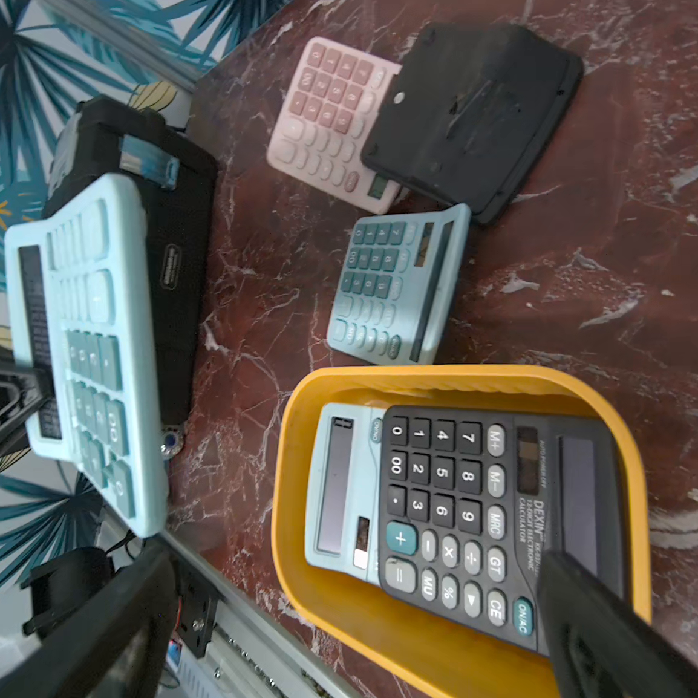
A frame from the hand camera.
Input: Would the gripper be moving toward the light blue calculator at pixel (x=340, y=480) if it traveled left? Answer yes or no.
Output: yes
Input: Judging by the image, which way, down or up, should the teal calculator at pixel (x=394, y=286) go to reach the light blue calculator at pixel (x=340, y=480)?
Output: down
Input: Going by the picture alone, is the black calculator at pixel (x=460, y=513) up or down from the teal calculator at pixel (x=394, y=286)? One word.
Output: down
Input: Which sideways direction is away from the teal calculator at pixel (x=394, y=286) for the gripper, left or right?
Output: left
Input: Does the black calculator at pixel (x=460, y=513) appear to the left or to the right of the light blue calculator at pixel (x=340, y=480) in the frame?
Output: right
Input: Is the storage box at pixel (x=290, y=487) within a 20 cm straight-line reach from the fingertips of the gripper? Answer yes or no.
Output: no
